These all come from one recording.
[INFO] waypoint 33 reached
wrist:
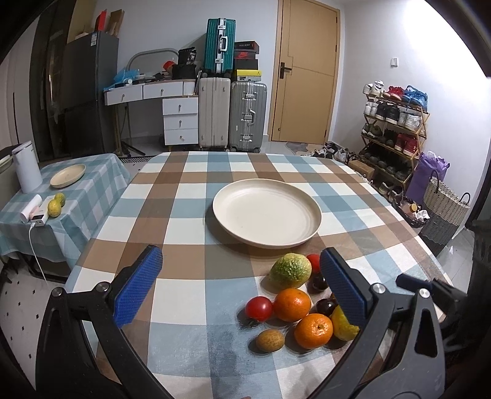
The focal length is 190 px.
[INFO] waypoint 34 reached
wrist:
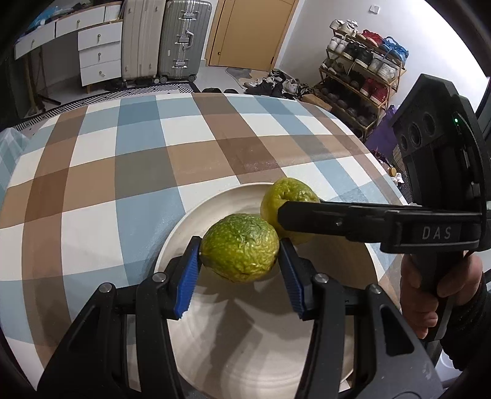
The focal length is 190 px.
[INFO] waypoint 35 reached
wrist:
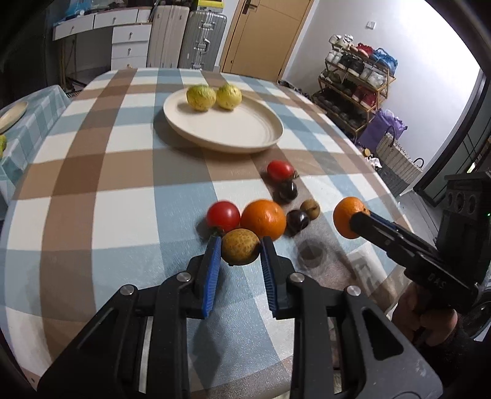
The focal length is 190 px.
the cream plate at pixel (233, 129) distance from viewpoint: 296 mm
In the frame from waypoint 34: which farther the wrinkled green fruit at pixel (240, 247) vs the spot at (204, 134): the spot at (204, 134)
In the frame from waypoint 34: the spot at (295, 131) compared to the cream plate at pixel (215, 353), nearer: the cream plate at pixel (215, 353)
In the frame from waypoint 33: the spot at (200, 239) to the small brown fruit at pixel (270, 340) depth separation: 150 mm
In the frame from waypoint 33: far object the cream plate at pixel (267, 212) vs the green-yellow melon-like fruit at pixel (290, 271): the cream plate
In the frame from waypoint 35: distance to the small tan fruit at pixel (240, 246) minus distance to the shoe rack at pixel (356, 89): -1128 mm
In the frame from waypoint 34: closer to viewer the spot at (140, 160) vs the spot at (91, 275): the spot at (91, 275)
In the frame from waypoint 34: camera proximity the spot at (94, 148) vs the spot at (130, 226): the spot at (130, 226)
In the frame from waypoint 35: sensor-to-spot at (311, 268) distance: 175 mm
